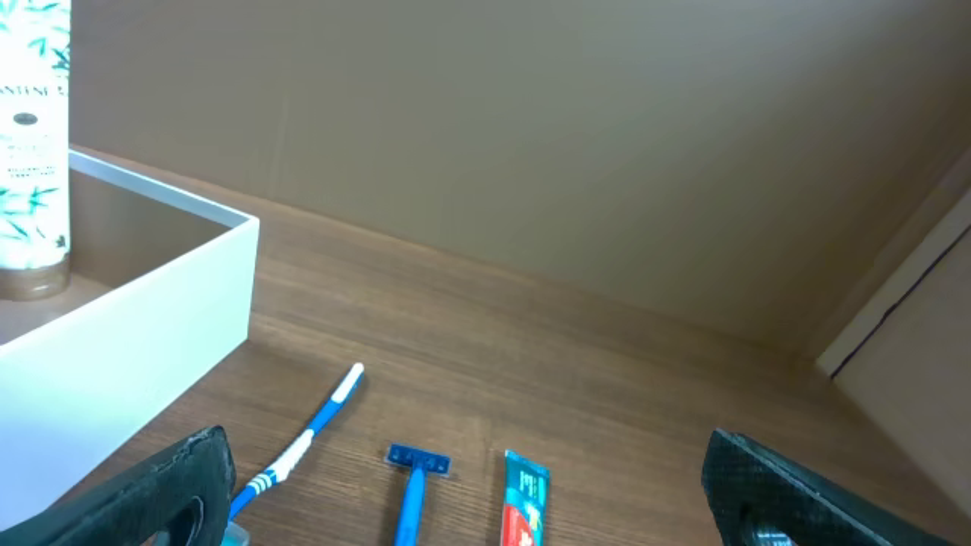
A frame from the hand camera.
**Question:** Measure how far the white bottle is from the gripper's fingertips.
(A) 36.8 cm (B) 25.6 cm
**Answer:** (A)

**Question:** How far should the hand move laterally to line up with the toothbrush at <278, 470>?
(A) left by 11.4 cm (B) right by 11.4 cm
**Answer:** (A)

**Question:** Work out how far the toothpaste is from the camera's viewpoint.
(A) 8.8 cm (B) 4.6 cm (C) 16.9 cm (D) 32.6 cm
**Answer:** (D)

